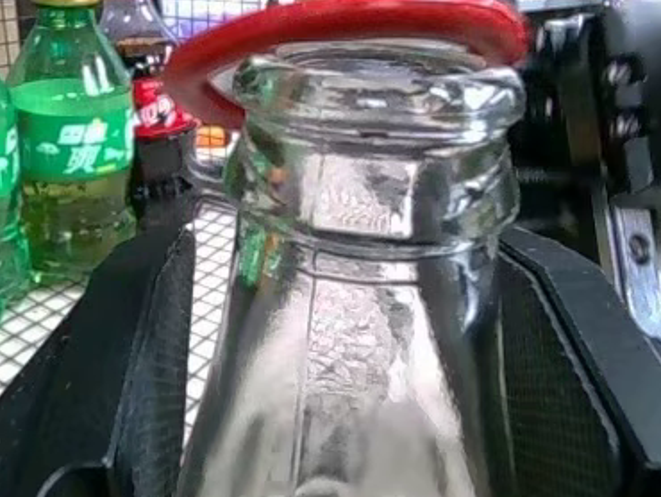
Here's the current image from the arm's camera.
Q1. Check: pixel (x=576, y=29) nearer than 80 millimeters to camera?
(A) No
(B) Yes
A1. A

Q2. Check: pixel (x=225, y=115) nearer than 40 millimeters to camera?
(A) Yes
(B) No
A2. B

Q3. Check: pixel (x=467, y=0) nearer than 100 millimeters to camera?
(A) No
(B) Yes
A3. B

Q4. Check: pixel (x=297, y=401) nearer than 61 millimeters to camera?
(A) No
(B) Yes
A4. A

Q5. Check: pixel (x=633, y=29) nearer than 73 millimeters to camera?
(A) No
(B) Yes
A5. A

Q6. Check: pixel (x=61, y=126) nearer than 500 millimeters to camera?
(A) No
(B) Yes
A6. B

